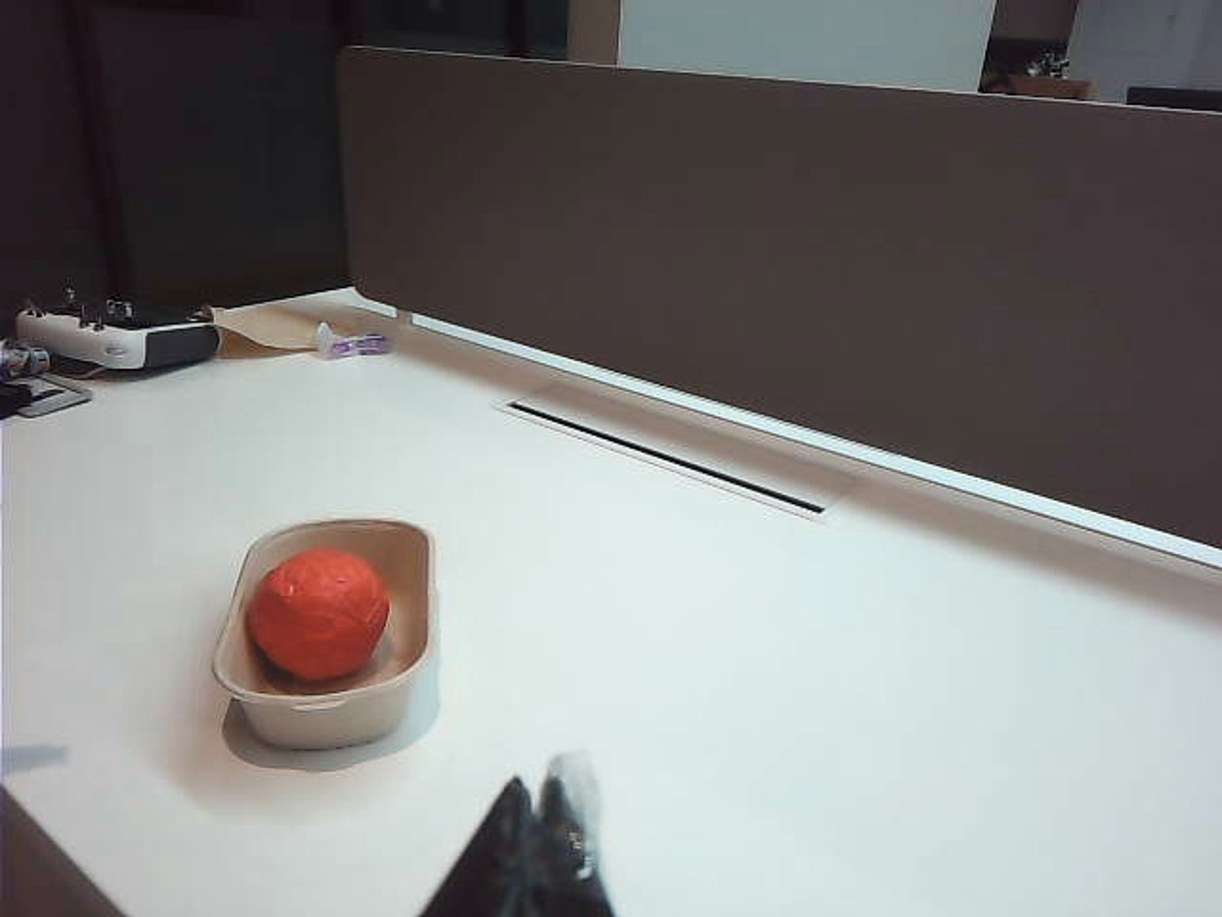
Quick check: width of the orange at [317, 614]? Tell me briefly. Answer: It measures about 7.5 cm.
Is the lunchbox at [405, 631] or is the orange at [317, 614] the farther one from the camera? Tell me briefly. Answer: the lunchbox
